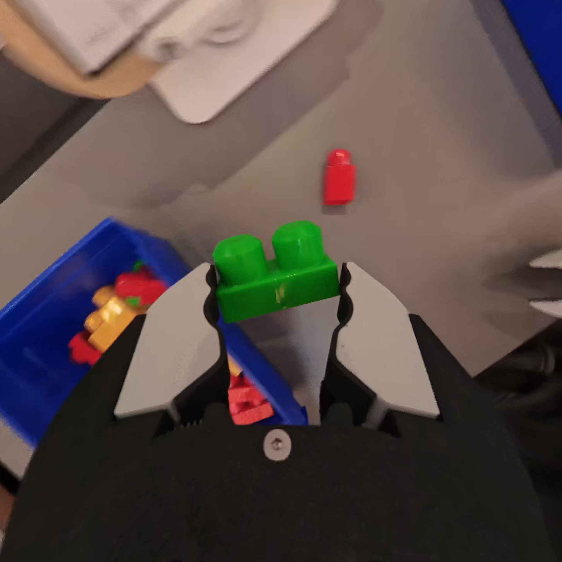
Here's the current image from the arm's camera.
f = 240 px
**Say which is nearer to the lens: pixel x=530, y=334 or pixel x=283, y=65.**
Pixel x=283, y=65.

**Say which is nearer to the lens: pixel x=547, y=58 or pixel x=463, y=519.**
Pixel x=463, y=519.

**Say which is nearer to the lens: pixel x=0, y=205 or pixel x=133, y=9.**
Pixel x=133, y=9.

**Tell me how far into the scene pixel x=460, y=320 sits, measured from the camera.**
Approx. 32.0cm.

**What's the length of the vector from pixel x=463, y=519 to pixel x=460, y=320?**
Approx. 35.2cm.

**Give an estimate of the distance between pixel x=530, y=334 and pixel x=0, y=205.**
Approx. 71.7cm.

